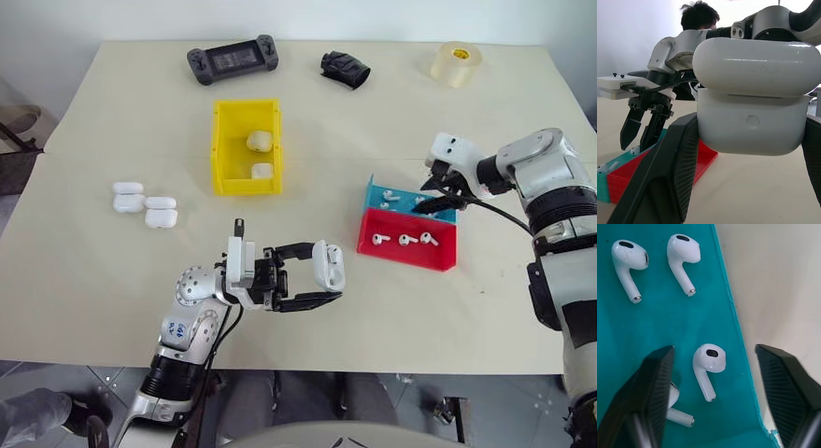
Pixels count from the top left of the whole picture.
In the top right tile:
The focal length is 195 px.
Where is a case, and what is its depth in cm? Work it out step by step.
Location: (759, 101)
Endpoints: (698, 119), (805, 126)
Span in pixels = sqrt((805 - 698)^2 + (126 - 119)^2) = 107 px
Actual span: about 4.9 cm
Distance from the camera = focal length * actual span / span in pixels = 195 * 4.9 / 107 = 8.9 cm
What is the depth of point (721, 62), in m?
0.075
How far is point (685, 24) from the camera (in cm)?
97.6
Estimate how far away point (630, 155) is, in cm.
31.0
